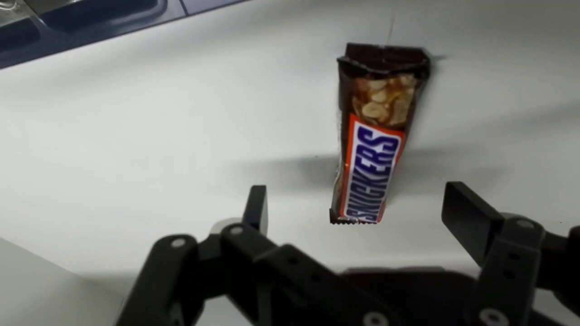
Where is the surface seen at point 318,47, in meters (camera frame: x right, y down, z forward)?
(0.010, -0.045, 0.132)

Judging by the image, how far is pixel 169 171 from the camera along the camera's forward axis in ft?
0.681

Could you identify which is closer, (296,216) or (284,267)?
(284,267)

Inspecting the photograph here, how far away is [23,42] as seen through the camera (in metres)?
0.146

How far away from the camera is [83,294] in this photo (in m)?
0.387

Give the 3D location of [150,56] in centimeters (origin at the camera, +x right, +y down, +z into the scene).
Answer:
(-6.1, -4.4, 14.2)

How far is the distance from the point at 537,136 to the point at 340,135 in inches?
3.82

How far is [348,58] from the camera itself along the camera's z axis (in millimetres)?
124

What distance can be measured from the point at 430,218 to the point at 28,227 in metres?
0.331

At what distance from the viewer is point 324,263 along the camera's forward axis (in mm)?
295

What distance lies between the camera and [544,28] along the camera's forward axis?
11.9 centimetres

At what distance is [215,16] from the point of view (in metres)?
0.125

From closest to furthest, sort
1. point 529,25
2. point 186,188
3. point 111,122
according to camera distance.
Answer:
point 529,25, point 111,122, point 186,188

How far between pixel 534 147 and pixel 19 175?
31.2 centimetres

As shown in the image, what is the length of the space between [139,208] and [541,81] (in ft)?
0.828

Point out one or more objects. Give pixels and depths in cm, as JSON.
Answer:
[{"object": "purple snack", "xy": [373, 149], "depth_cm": 14.2}]

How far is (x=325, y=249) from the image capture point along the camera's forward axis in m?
0.275
